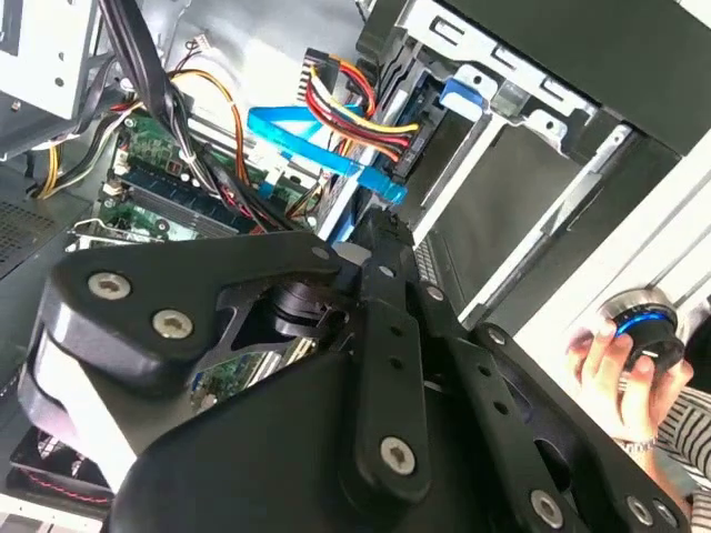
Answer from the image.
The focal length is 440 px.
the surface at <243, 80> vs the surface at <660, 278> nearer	The surface at <243, 80>
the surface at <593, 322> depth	429 mm
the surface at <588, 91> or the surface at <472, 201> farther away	The surface at <472, 201>
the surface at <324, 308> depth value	109 mm
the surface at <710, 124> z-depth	160 mm
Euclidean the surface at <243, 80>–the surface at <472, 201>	186 mm
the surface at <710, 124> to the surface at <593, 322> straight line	308 mm
